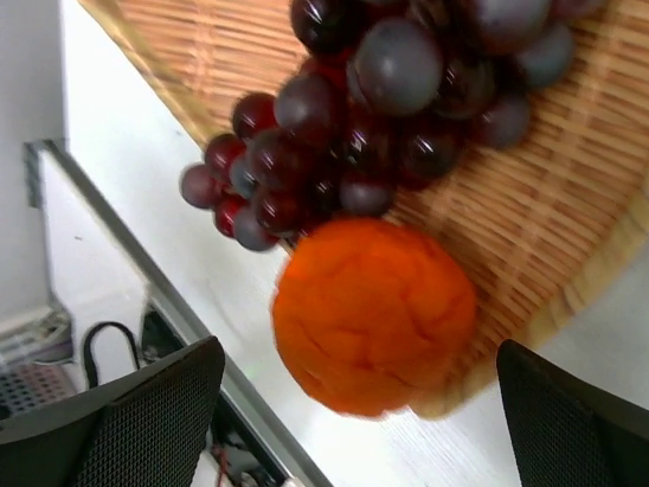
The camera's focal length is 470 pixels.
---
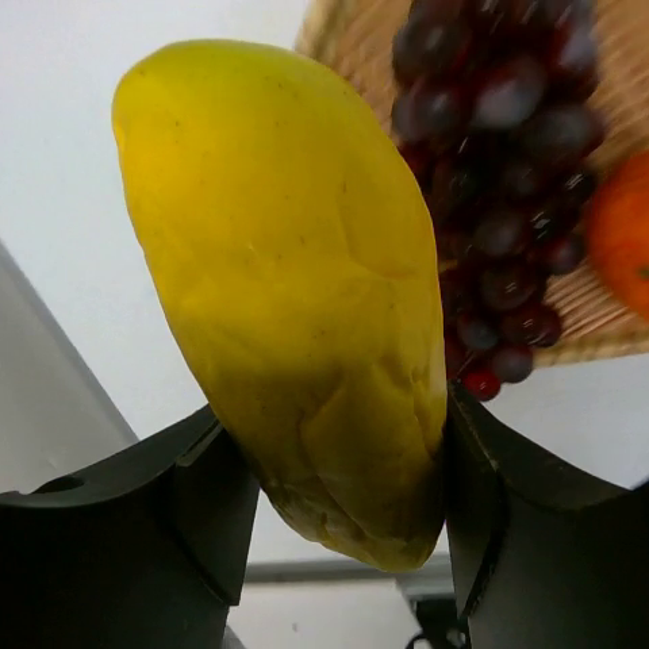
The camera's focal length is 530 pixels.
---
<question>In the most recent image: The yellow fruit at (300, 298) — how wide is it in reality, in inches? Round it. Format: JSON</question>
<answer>{"estimate_in": 2}</answer>
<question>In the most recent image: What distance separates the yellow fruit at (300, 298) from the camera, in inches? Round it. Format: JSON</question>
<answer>{"estimate_in": 3}</answer>
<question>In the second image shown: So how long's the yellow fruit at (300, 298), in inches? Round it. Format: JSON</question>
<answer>{"estimate_in": 4}</answer>
